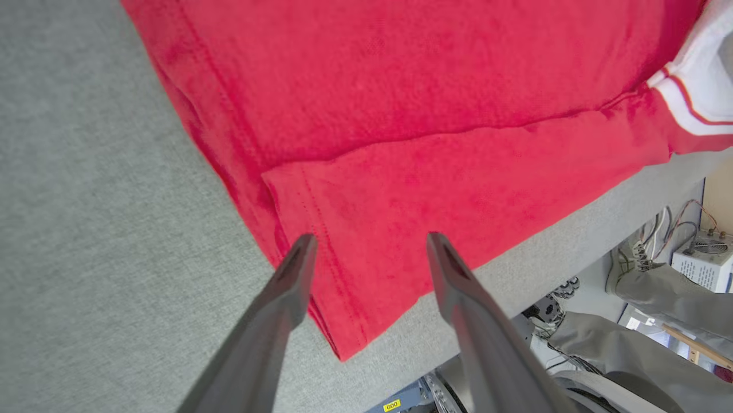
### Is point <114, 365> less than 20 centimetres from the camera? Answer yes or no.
yes

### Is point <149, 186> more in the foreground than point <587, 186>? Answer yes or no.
yes

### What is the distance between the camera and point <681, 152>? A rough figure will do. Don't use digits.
twenty-one centimetres

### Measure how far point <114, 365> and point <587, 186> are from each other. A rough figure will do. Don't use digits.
twenty-nine centimetres

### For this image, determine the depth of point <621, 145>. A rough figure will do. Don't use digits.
nineteen centimetres

